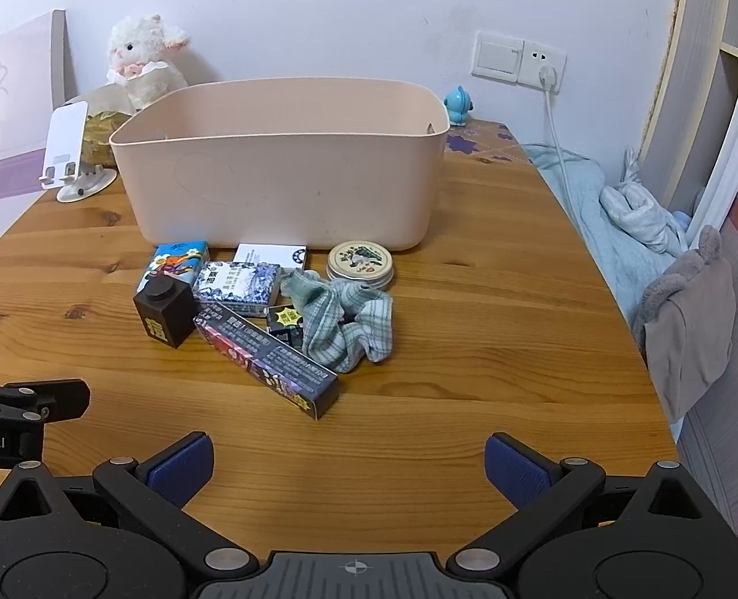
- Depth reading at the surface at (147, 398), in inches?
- I'd estimate 10.1 inches.
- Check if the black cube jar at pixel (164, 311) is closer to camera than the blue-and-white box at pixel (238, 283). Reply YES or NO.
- YES
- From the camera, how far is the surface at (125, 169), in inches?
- Estimated at 12.1 inches.
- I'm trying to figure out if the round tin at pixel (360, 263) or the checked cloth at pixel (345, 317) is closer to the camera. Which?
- That's the checked cloth.
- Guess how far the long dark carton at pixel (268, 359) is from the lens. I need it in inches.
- I'd estimate 10.1 inches.
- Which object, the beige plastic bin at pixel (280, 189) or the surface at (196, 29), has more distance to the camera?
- The surface at (196, 29) is more distant.
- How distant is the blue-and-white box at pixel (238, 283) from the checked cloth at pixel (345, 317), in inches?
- Approximately 3.5 inches.
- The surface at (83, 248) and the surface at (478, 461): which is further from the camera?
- Probably the surface at (83, 248).
